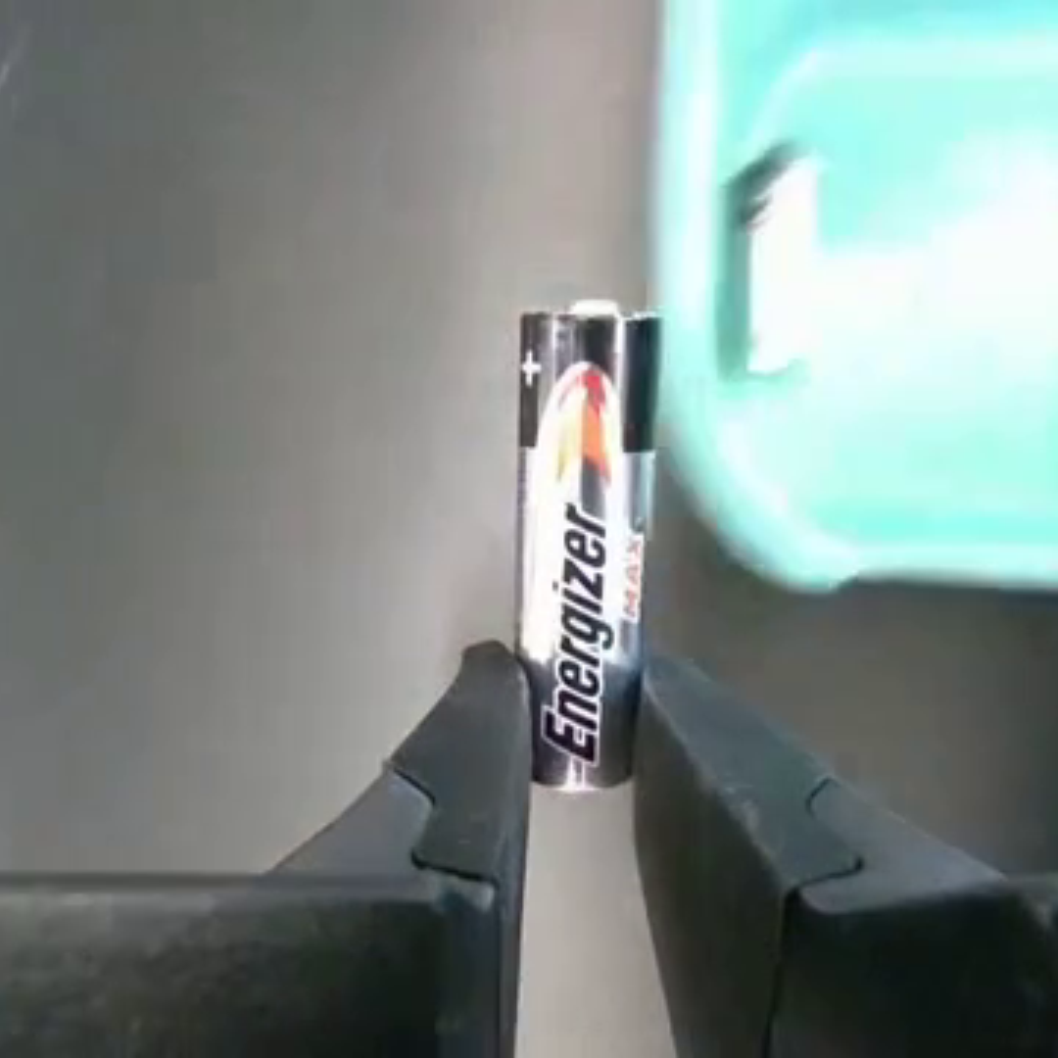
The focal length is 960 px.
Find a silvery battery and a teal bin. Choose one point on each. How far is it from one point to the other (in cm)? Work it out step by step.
Silvery battery: pixel (589, 348), depth ≈ 9.6 cm
Teal bin: pixel (1041, 218), depth ≈ 22.5 cm
Offset across the image ≈ 13.4 cm
Depth offset = 22.5 - 9.6 = 12.9 cm
Distance = sqrt(offset across the image^2 + depth offset^2) = sqrt(13.4^2 + 12.9^2) = 18.6 cm
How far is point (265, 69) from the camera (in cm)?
25.7
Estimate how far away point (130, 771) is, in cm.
25.8
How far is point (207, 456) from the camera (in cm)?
25.7
